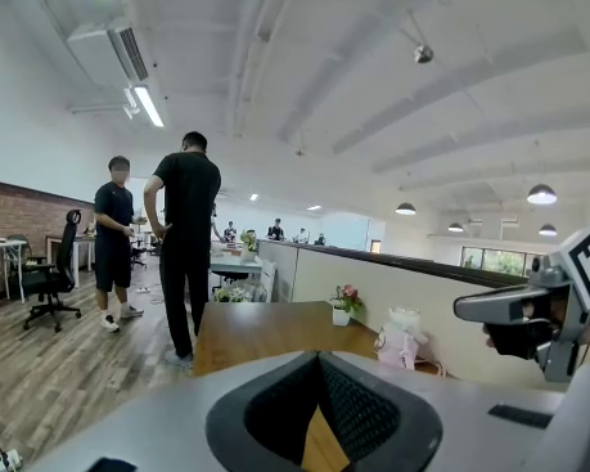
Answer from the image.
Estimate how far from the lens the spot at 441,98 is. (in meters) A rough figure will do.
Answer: about 2.30 meters
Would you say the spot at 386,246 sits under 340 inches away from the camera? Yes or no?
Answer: yes
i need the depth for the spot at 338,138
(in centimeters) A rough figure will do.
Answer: about 421 centimeters
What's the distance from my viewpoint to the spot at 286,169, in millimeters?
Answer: about 4993 millimeters
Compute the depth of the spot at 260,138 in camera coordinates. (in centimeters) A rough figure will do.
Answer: about 460 centimeters
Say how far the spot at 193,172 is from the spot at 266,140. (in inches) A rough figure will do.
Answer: about 159 inches
